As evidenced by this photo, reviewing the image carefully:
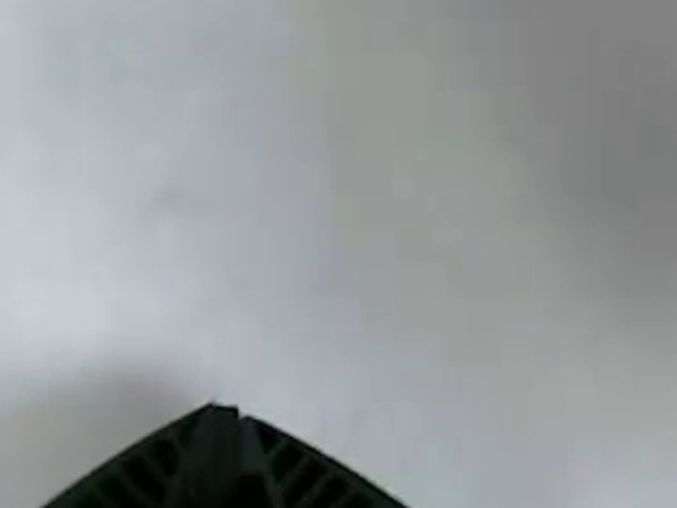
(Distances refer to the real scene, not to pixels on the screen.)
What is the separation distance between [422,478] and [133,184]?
0.066 m

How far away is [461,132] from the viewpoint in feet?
0.525

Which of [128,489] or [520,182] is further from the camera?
[520,182]

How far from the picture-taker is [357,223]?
0.157 m

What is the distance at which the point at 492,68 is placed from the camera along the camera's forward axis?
162 millimetres

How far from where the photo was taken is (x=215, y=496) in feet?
0.386

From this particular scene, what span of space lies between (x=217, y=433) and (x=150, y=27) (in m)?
0.074

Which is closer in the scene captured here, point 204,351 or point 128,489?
point 128,489

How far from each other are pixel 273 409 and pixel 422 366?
0.025 meters

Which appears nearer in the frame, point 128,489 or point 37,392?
point 128,489

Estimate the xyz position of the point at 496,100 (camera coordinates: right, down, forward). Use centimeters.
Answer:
(2.6, -2.5, 16.1)

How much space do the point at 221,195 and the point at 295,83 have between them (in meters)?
0.022

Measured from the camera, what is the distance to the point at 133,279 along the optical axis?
15.6 cm

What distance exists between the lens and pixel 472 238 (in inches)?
6.22

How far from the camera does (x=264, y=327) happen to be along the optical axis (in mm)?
155

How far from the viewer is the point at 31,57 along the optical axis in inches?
6.41

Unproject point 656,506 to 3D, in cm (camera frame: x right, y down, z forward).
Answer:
(4.9, 3.9, 15.2)

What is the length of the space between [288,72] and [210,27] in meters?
0.015

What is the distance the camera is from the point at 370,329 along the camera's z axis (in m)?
0.155

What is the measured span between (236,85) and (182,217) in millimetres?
24

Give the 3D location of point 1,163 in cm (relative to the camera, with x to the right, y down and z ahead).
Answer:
(-5.6, -1.5, 16.0)
